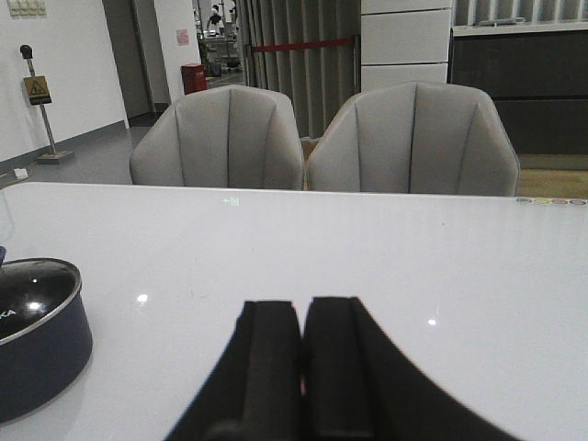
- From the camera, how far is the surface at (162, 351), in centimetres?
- 50.1 centimetres.
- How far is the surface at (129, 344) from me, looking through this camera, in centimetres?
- 51.5 centimetres.
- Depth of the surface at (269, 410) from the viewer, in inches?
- 3.0 inches.
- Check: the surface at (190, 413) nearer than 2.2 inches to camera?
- Nope.
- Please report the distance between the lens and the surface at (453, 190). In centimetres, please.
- 109.5 centimetres.
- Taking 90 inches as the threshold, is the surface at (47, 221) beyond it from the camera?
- Nope.
